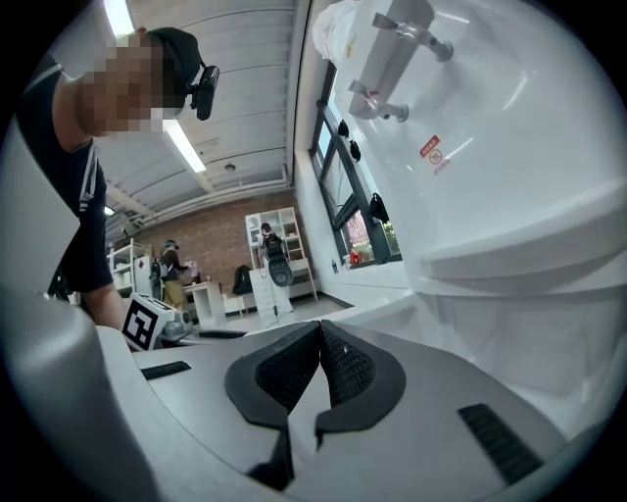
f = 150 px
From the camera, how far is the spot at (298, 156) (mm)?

2384 mm

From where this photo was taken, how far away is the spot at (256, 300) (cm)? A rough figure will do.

230 cm

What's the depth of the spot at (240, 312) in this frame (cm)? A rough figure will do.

253 cm

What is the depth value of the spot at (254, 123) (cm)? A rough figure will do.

180 cm

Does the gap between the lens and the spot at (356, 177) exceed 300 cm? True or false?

false

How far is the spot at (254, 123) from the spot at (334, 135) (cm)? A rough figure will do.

149 cm

